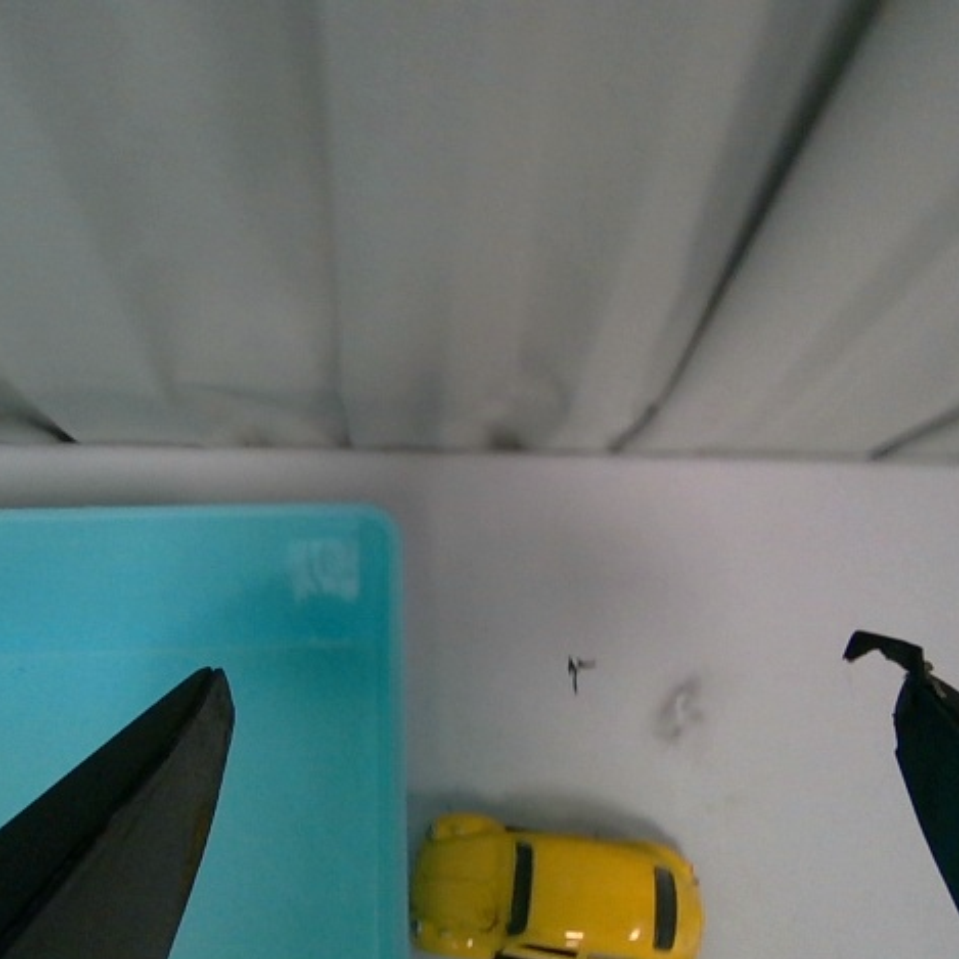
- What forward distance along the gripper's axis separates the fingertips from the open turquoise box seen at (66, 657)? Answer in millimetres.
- 180 millimetres
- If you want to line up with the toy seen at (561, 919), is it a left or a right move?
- Right
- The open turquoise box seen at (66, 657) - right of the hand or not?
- No
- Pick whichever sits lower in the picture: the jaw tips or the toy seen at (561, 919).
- The toy seen at (561, 919)
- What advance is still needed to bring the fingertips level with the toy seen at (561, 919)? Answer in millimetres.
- 84 millimetres
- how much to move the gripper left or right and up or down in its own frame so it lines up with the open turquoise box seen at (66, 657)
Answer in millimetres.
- Left 175 millimetres / down 153 millimetres
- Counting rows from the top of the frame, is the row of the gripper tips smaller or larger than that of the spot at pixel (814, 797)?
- Smaller
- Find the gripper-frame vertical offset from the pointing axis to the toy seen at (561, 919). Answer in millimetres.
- Down 181 millimetres
